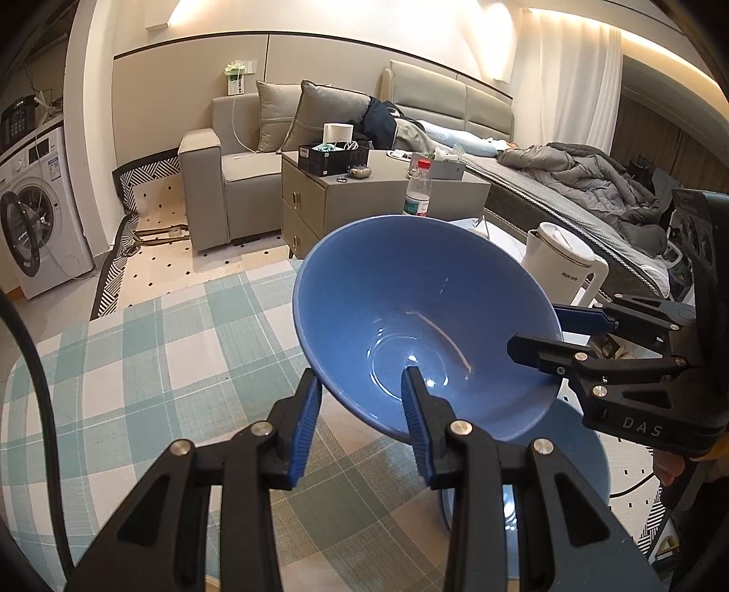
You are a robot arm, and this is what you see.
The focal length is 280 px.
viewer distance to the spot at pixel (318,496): 20.7 centimetres.
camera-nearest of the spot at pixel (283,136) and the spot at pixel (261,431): The spot at pixel (261,431).
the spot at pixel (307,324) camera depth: 13.3 centimetres.
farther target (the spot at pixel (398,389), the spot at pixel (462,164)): The spot at pixel (462,164).
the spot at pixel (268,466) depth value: 6.5 centimetres.
